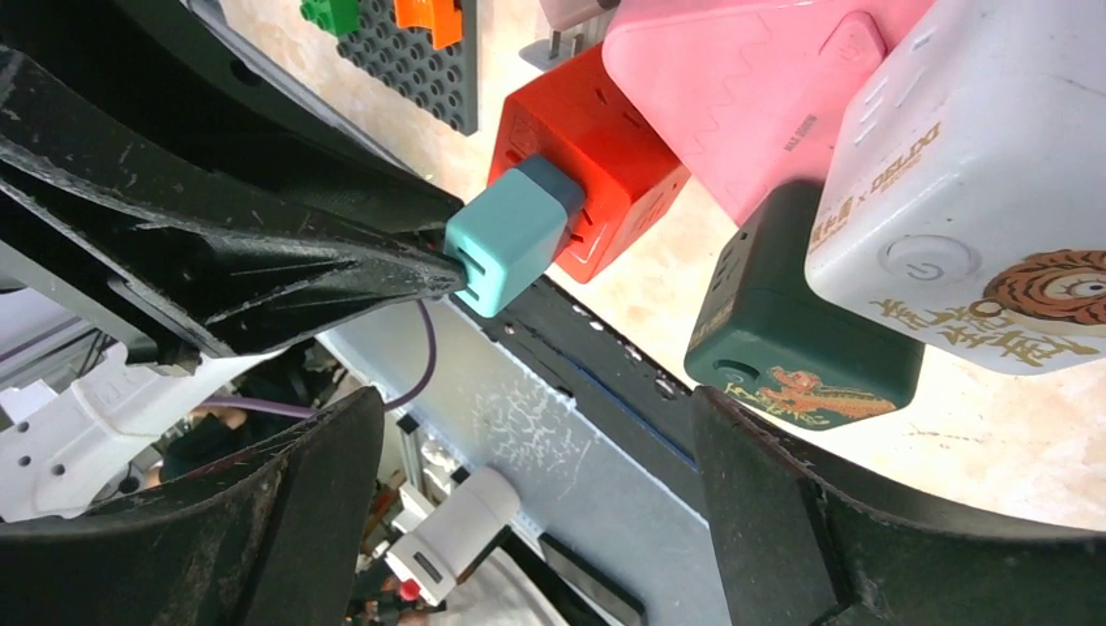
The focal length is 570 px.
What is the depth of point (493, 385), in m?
0.576
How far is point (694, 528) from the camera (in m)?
0.469
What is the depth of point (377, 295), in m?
0.186
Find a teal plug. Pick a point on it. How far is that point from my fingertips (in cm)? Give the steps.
Where the fingertips would meet: at (538, 395), depth ≈ 14.9 cm
Teal plug: at (505, 234), depth ≈ 17.4 cm
Forward = object depth - fingertip depth = 17.4 - 14.9 = 2.5 cm
Right of the fingertips ≈ -1.1 cm
Down from the fingertips ≈ -4.6 cm
Distance = sqrt(forward^2 + right^2 + down^2) = sqrt(2.5^2 + (-1.1)^2 + (-4.6)^2) = 5.3 cm
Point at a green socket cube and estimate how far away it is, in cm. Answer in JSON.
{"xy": [796, 357], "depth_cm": 15.6}
